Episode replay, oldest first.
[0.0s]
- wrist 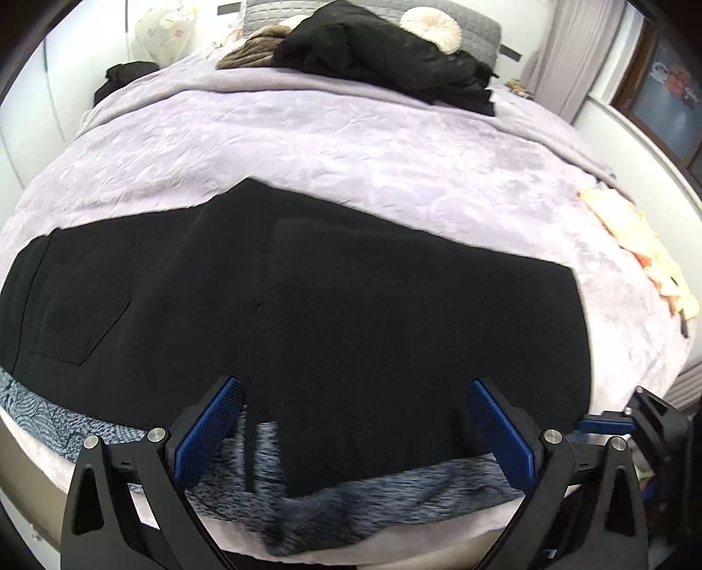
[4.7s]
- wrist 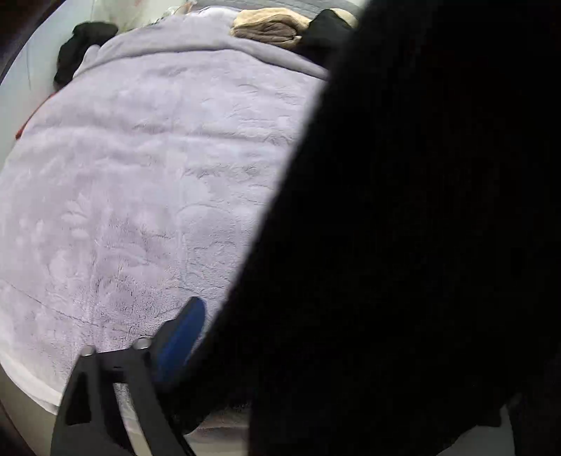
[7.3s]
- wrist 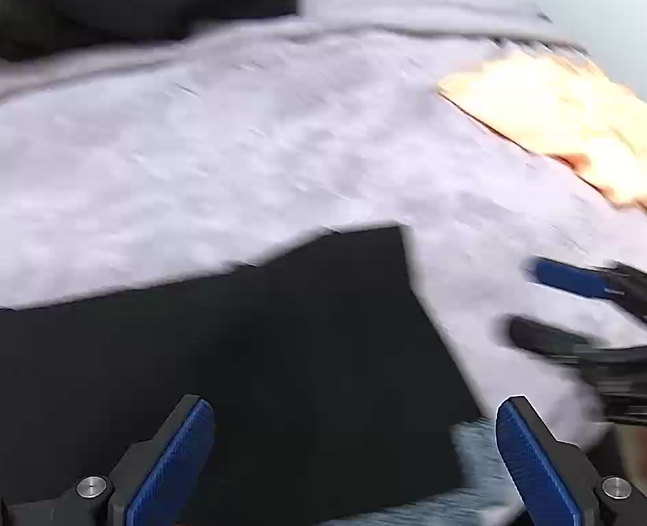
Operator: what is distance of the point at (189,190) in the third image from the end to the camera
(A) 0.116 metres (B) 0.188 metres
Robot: B
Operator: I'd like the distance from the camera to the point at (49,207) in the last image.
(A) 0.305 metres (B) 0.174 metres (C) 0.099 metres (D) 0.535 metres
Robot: A
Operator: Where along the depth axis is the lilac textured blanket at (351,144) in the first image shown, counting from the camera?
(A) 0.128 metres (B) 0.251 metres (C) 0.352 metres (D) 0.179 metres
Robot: B
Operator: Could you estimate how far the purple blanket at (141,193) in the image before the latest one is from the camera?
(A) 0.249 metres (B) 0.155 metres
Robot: B
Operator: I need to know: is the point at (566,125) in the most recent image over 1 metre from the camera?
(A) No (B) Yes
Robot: A
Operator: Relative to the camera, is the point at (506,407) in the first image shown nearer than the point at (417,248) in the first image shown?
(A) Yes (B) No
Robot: A
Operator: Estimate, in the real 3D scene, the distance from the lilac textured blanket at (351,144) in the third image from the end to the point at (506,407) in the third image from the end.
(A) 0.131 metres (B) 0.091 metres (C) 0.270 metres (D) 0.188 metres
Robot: C
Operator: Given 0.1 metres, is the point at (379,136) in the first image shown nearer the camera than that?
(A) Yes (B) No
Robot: B
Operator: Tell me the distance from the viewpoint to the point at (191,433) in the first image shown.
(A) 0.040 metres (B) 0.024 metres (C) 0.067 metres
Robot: C
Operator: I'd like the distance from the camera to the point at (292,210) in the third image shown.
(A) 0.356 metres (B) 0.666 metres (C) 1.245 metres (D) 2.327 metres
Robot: A
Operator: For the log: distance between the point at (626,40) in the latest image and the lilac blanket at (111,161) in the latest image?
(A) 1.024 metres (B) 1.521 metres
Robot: B
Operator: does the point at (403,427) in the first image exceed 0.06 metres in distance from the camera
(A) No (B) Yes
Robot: B
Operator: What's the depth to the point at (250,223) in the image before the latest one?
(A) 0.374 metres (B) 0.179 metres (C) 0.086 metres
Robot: B
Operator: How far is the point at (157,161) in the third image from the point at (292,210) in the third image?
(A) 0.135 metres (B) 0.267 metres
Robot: A
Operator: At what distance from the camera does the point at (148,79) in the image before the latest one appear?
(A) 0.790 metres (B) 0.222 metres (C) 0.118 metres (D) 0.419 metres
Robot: B
